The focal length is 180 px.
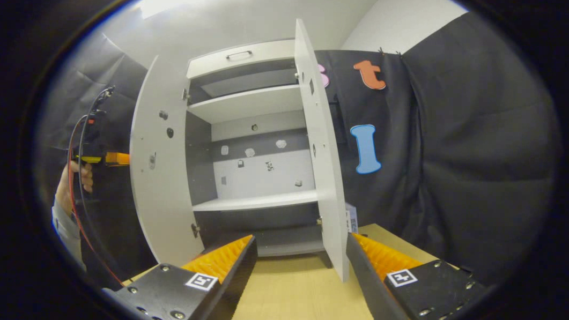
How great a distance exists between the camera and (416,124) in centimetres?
83.4

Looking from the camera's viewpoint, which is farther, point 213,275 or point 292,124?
point 292,124

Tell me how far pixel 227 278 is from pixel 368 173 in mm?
959

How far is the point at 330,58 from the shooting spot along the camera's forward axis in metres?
0.945

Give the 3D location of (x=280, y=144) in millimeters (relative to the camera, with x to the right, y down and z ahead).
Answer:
(-22, -84, 844)

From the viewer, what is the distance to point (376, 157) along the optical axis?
0.887 metres

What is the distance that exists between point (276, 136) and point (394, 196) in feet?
2.632

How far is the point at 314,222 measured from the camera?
2.812 feet

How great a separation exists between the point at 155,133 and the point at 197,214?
0.400 m

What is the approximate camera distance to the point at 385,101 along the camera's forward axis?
0.912 metres

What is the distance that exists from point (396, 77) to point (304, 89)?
0.883 m

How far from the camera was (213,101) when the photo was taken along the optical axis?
0.624 meters

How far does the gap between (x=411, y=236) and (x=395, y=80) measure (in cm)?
122.6

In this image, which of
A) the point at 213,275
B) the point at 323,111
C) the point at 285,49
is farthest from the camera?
the point at 285,49

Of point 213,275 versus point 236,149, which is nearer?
point 213,275

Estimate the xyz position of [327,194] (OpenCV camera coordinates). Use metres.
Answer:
(0.105, 0.098, 0.408)

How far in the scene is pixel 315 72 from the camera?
0.345 meters

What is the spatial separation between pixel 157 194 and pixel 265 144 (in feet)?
1.849

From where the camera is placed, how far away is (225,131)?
854 millimetres

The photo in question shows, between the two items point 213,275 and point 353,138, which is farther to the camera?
point 353,138

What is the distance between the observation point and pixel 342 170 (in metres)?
0.904

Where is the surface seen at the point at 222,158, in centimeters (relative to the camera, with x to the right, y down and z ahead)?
(-31.7, -0.8, 84.4)

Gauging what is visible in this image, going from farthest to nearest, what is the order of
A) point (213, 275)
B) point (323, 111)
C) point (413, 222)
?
point (413, 222) > point (323, 111) > point (213, 275)
